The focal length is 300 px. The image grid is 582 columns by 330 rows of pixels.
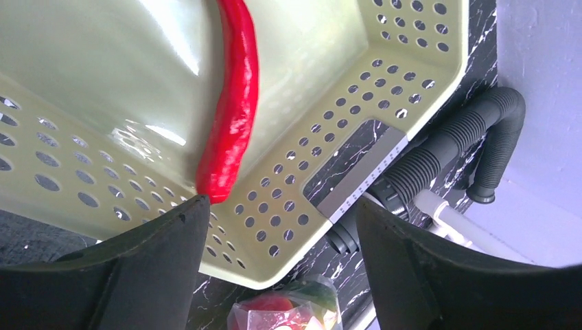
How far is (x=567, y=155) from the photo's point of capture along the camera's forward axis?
521 millimetres

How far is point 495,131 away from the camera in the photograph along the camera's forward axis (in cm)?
50.6

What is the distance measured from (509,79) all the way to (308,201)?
0.430m

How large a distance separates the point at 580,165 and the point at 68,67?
732 mm

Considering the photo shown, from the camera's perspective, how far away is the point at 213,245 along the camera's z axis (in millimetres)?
175

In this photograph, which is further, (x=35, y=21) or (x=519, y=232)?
(x=519, y=232)

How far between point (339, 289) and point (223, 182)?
1.277 feet

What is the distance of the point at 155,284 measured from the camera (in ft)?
0.301

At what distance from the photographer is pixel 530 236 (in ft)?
2.324

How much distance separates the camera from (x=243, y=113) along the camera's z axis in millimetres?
187

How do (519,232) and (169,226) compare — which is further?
(519,232)

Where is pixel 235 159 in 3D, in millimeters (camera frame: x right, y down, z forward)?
(-34, -6, 201)

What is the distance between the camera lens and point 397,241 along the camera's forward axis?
0.096m

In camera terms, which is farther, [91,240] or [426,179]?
[426,179]

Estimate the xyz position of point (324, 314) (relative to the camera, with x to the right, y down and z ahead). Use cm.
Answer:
(4.3, 16.1, 32.5)

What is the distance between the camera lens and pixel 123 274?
7.4 cm

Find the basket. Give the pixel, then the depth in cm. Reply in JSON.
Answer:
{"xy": [384, 103], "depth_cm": 22.3}

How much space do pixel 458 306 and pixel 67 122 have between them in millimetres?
180
